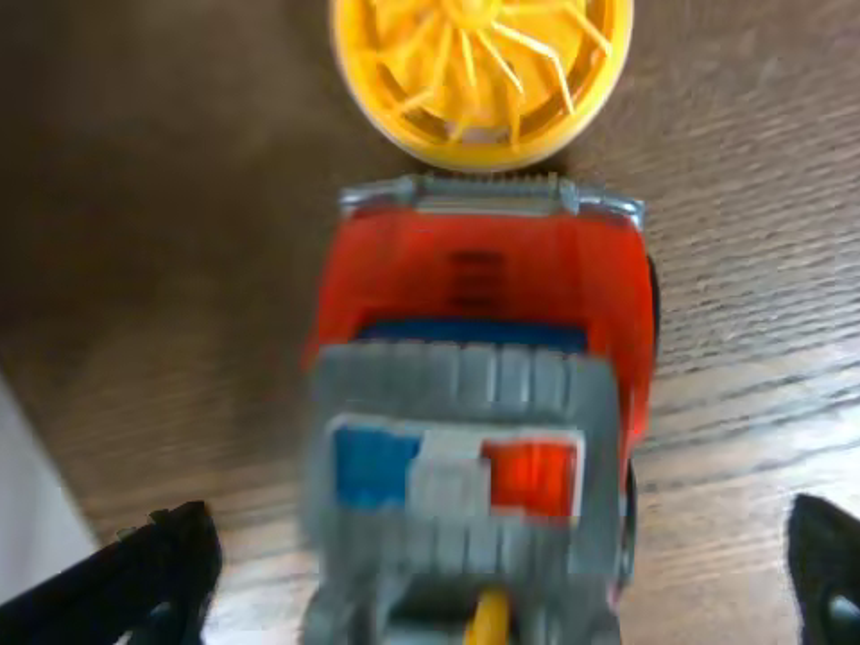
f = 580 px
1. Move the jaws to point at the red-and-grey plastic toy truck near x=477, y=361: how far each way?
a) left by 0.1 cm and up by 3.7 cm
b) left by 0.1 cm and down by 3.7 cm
a) left by 0.1 cm and up by 3.7 cm
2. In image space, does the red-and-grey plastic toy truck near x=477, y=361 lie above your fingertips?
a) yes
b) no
a) yes
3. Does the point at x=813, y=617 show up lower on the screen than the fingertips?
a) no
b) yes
b) yes
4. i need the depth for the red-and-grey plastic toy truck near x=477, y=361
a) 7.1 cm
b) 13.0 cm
a) 7.1 cm
